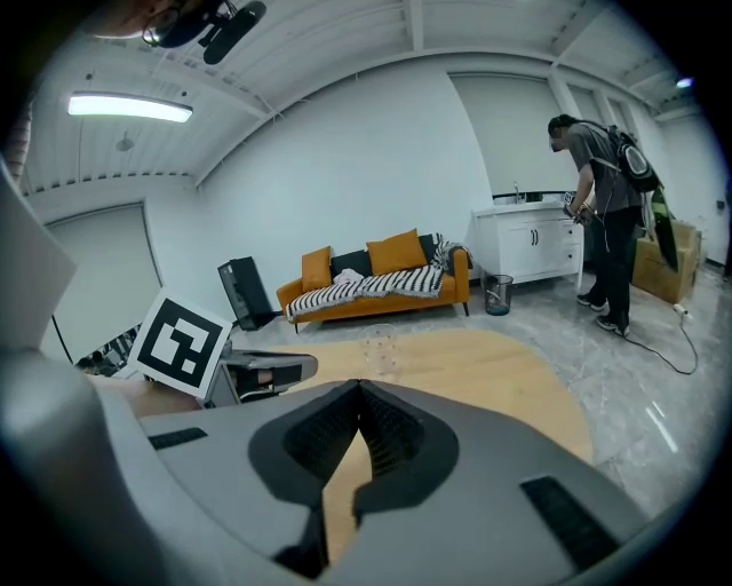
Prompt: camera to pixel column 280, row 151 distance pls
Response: 164.9 centimeters

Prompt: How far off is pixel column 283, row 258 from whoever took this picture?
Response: 215.6 centimeters

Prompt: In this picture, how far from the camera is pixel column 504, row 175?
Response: 133.8 centimeters

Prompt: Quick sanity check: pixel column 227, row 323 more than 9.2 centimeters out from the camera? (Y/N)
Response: Y

